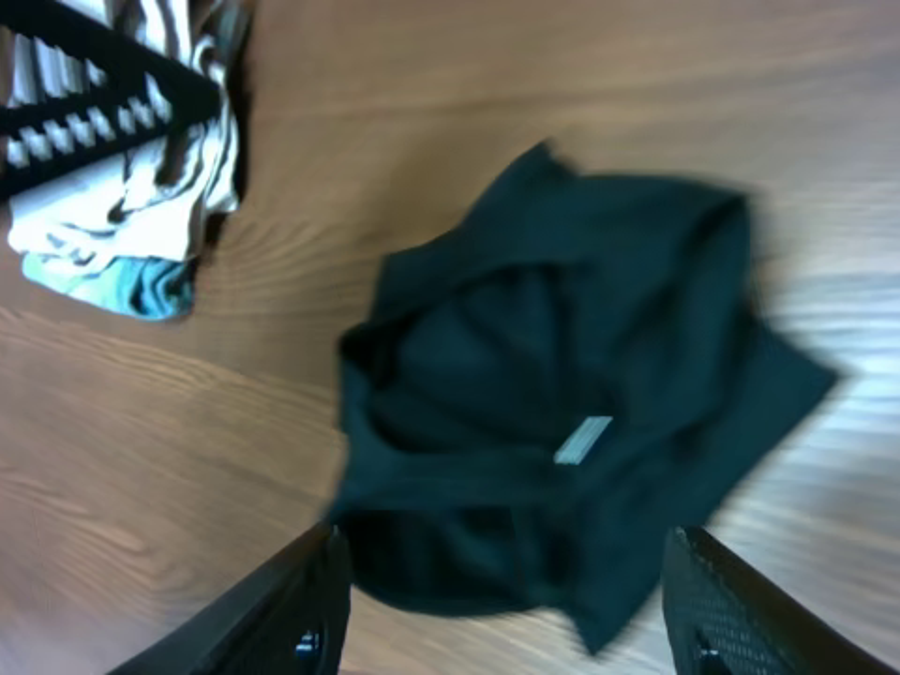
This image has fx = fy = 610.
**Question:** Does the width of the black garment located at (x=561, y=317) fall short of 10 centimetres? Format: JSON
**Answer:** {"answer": false}

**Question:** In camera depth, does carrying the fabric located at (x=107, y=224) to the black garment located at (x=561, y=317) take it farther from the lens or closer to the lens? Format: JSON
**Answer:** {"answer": "closer"}

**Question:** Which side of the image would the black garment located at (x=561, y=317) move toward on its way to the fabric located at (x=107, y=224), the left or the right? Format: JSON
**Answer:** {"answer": "left"}

